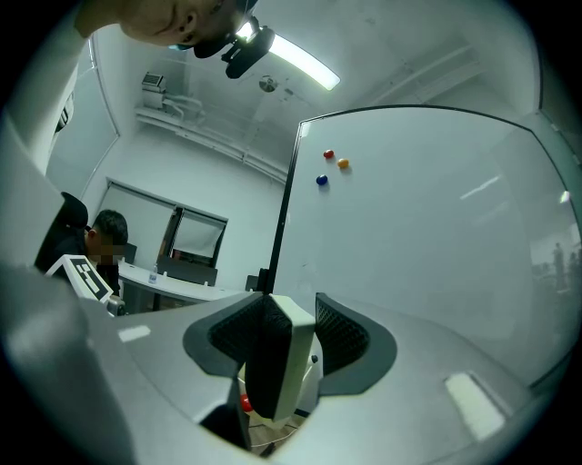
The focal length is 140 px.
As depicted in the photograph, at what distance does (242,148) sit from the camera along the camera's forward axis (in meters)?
1.959

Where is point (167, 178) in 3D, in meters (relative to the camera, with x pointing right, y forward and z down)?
(-1.878, 1.627, -0.752)

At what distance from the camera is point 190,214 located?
1925 millimetres

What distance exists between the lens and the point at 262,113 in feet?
6.143

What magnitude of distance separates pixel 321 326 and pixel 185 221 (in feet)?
8.168

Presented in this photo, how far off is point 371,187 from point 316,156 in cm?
19.2

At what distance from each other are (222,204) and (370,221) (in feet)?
7.291

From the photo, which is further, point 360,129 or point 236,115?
point 236,115

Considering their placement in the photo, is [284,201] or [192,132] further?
[192,132]

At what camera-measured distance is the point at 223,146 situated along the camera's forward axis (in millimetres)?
1920

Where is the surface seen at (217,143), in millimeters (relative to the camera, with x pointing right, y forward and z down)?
(-1178, 1872, -1369)

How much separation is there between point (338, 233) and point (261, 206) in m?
2.251

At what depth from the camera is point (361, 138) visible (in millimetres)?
333

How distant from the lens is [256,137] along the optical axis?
2.229 meters

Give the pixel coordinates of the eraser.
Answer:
[275,363]

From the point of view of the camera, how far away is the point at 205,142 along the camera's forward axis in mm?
1787

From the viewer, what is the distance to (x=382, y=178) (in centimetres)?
26.8

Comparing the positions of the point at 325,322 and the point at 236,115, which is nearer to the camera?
the point at 325,322
